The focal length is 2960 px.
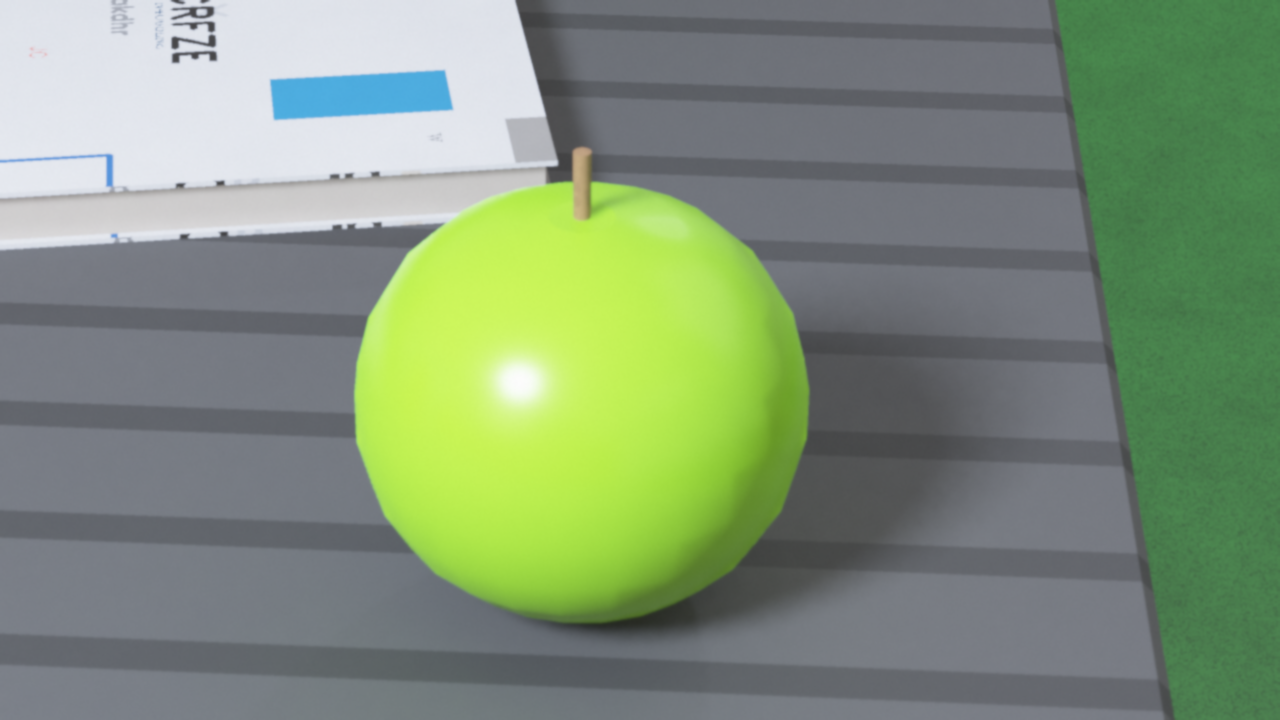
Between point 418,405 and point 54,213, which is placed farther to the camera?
point 54,213

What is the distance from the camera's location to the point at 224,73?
0.560 metres

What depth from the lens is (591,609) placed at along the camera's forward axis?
41.3cm

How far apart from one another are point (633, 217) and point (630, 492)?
4.0 centimetres

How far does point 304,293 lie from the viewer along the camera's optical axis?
512 mm

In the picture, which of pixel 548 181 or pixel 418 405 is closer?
pixel 418 405

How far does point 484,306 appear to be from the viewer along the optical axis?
0.401m

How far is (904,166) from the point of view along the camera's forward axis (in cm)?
55.5

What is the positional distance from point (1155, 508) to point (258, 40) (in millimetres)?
1188

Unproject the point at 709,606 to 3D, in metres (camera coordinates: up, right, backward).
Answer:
(-0.036, 0.010, -0.435)

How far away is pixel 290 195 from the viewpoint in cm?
52.8

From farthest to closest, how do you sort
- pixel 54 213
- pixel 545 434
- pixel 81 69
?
pixel 81 69, pixel 54 213, pixel 545 434

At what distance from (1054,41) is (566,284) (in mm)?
230

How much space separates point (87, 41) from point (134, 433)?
12.5 centimetres

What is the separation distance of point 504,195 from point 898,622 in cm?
8.5

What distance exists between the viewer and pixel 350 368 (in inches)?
19.33

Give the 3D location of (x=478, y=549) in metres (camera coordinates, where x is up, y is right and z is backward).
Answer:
(-0.026, -0.022, -0.406)

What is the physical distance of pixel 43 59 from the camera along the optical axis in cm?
56.4

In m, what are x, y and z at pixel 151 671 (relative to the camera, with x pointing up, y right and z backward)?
(-0.044, -0.069, -0.420)

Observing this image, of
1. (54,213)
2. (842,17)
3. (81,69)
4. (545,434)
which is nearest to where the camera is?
(545,434)

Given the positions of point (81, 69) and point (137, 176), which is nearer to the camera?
point (137, 176)

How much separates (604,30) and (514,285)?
21.1 cm

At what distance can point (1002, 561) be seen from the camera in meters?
0.446
